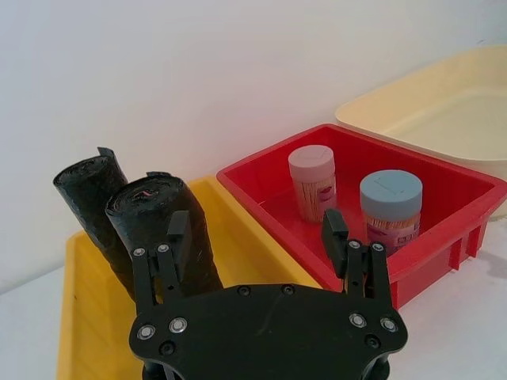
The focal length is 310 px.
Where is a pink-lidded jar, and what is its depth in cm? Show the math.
Pixel: (311, 186)
Edge pixels: (294, 187), (335, 180)
Span in pixels = √((335 − 294)² + (187 − 180)²) = 42 px
Physical span ≈ 4.7 cm
Depth = focal length × physical span / span in pixels = 310 × 4.7 / 42 = 34.7 cm
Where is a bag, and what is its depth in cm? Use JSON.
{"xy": [158, 218], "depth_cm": 18.7}
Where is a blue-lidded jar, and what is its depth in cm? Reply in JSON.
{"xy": [390, 211], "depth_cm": 26.6}
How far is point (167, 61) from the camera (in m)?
0.39
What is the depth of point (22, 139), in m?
0.34
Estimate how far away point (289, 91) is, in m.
0.49
